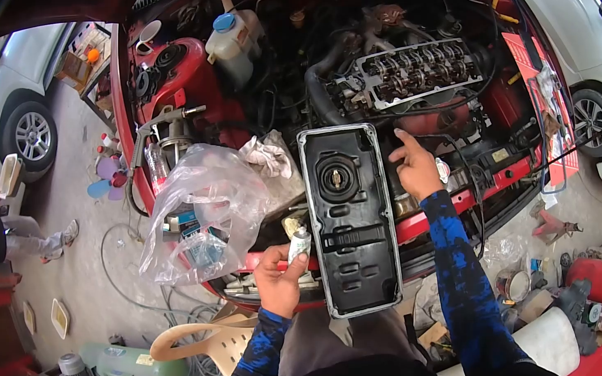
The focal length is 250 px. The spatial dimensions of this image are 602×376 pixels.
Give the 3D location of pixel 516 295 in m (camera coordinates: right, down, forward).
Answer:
(1.285, 0.616, 1.003)

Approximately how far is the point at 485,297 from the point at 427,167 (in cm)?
24.0

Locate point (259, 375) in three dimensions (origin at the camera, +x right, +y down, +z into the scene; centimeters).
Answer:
(-7.5, 28.8, 31.4)

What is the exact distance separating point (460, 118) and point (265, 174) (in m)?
0.61

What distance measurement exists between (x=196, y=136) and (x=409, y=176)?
506 millimetres

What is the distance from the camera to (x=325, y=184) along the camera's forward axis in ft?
1.83

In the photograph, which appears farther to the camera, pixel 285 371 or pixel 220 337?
pixel 220 337

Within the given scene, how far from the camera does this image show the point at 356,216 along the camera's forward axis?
528 mm

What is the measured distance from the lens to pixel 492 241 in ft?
4.01

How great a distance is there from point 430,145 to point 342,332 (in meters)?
1.03

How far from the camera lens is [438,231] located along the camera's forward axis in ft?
1.22

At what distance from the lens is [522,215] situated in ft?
3.87

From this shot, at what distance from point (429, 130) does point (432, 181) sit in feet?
1.25

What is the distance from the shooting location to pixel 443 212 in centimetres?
36.7

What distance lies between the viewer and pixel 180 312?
1232 mm

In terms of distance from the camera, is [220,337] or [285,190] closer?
[285,190]

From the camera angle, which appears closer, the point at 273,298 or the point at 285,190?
the point at 273,298

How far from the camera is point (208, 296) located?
1.25 meters

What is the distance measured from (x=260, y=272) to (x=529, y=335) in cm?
142.6

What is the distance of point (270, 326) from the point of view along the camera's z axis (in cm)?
35.3

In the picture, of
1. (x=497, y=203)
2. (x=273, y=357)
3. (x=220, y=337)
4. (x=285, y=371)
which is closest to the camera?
(x=273, y=357)

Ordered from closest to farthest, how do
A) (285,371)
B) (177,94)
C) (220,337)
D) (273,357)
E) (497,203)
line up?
(273,357)
(285,371)
(177,94)
(497,203)
(220,337)

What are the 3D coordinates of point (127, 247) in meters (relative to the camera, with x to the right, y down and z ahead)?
(-1.142, 0.342, 1.326)
